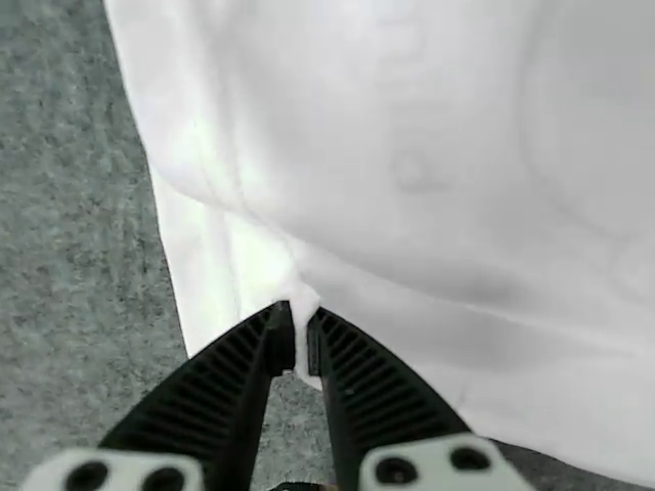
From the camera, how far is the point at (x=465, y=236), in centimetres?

14.7

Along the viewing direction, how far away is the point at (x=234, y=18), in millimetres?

121

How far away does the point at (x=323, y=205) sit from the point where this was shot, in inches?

5.6

